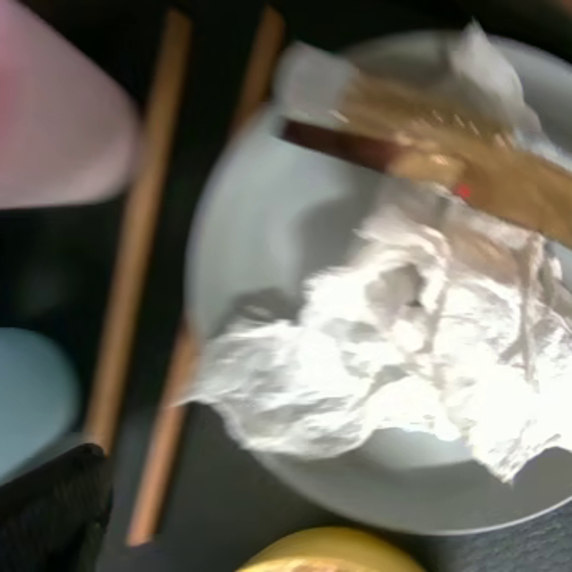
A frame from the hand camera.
1. distance gripper fingertips→the small yellow bowl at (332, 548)?
(A) 12 cm
(B) 6 cm
(C) 3 cm
A
